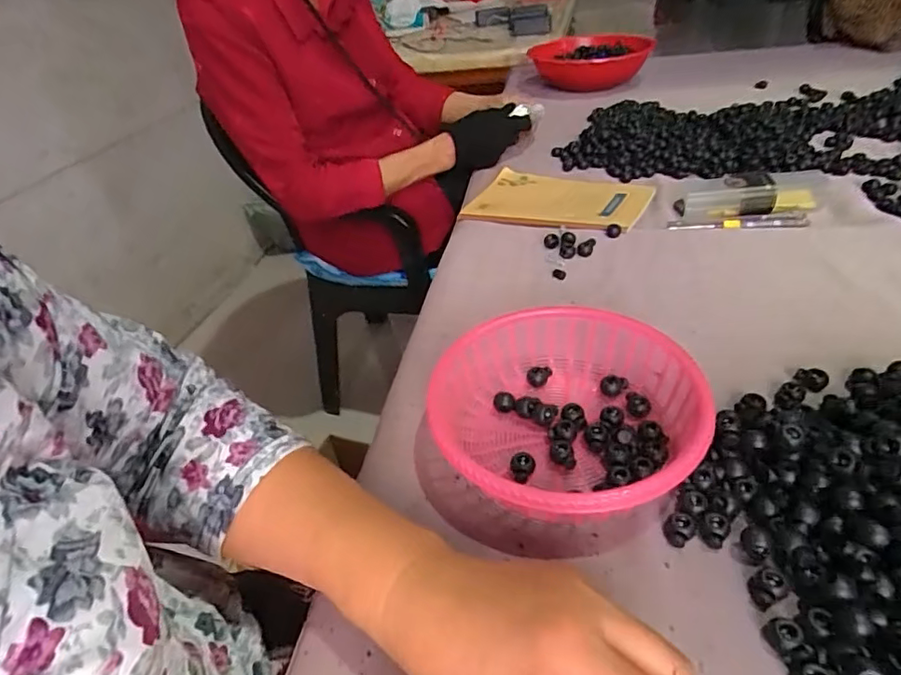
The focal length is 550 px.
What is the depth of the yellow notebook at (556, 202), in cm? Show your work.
Edge pixels: (478, 194), (646, 209)
Physical span ≈ 20.9 cm
Span in the image = √((646 - 478)² + (209 - 194)²) = 169 px
Distance from the camera = focal length · physical span / span in the image = 550 · 20.9 / 169 = 68.0 cm
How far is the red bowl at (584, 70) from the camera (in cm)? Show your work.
Edge pixels: (526, 54), (655, 45)
Physical span ≈ 26.5 cm
Span in the image = √((655 - 526)² + (54 - 45)²) = 129 px
Distance from the camera = focal length · physical span / span in the image = 550 · 26.5 / 129 = 113.0 cm
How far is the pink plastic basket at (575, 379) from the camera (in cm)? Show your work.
Edge pixels: (426, 412), (715, 412)
Physical span ≈ 19.0 cm
Span in the image = 715 - 426 = 289 px
Distance from the camera = focal length · physical span / span in the image = 550 · 19.0 / 289 = 36.2 cm
